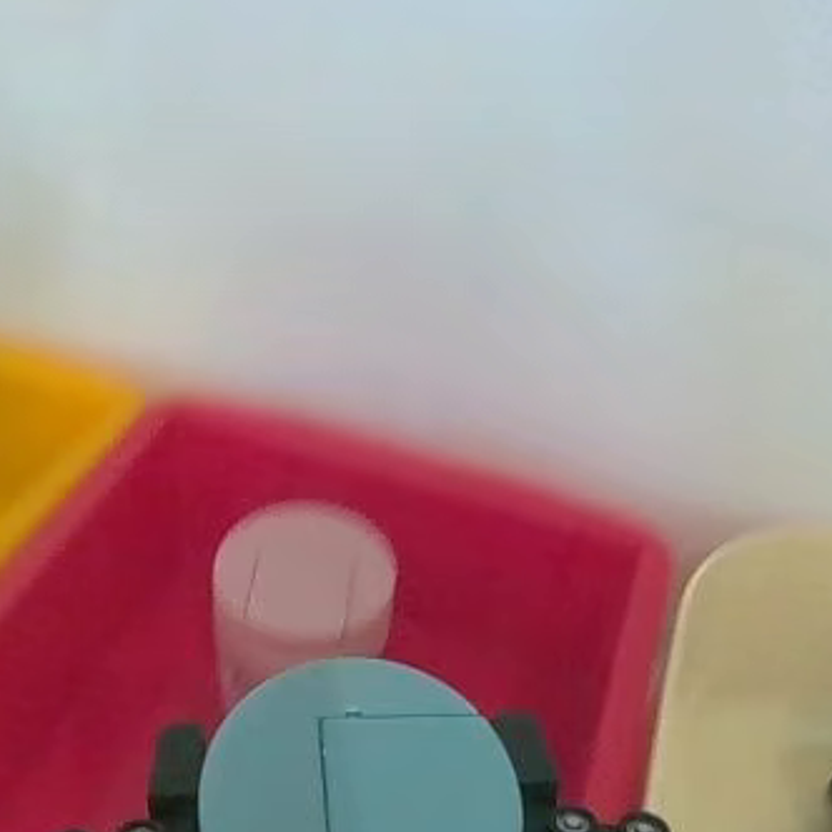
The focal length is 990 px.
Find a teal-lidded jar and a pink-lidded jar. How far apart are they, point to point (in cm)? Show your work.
Teal-lidded jar: pixel (357, 798), depth ≈ 14.8 cm
Pink-lidded jar: pixel (301, 590), depth ≈ 26.6 cm
Offset in the image plane ≈ 2.7 cm
Depth offset = 26.6 − 14.8 = 11.8 cm
Distance = √(offset in the image plane² + depth offset²) = √(2.7² + 11.8²) = 12.1 cm
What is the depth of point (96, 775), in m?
0.31
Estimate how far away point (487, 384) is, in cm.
34.1
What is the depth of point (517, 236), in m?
0.30
